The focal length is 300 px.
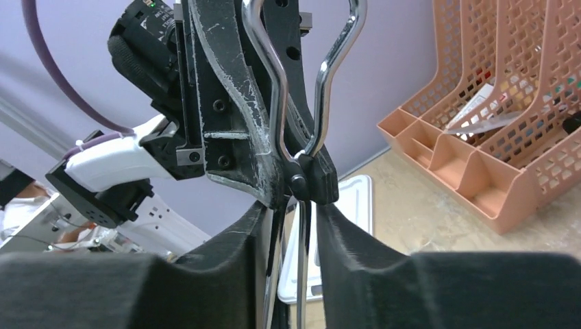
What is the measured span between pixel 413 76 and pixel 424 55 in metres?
0.049

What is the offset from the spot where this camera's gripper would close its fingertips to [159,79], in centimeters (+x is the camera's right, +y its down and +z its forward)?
(-10.7, -8.6, 8.6)

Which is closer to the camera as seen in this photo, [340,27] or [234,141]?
[234,141]

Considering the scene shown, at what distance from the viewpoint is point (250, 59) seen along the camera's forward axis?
139mm

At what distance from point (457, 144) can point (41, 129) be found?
2.851 ft

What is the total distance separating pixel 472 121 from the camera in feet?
1.786

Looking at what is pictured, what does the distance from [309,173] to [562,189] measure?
19.52 inches

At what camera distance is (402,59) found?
67.9cm

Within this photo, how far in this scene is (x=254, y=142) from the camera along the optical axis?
0.376ft

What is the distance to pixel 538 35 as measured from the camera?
0.486 meters

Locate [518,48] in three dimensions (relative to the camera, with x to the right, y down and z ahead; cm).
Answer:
(37.5, -20.4, 49.5)

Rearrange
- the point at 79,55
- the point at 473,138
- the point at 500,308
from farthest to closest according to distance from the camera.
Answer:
the point at 79,55 > the point at 473,138 > the point at 500,308

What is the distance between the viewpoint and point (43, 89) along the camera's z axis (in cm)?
62.3

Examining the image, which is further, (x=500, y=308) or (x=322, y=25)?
(x=322, y=25)

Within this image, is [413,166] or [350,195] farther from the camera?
[350,195]

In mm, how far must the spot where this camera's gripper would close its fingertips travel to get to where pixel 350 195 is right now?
557

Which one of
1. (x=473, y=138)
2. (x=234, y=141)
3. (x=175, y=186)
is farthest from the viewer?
(x=175, y=186)

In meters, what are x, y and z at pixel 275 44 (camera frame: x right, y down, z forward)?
(-0.011, -0.062, 0.149)

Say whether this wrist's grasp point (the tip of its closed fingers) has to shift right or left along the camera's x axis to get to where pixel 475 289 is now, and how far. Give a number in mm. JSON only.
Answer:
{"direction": "right", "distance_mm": 21}

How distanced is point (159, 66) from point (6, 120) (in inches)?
25.05

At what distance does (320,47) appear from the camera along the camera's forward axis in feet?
2.121

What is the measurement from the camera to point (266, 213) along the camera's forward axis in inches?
4.63

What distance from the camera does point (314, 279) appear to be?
0.585 metres

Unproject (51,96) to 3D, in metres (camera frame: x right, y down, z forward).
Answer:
(-0.527, -0.156, 0.632)

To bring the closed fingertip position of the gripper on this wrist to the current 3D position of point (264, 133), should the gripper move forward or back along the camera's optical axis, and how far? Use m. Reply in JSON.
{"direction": "back", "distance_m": 0.037}

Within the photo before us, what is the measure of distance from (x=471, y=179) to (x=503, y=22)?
0.830 ft

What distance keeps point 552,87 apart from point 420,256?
56.7cm
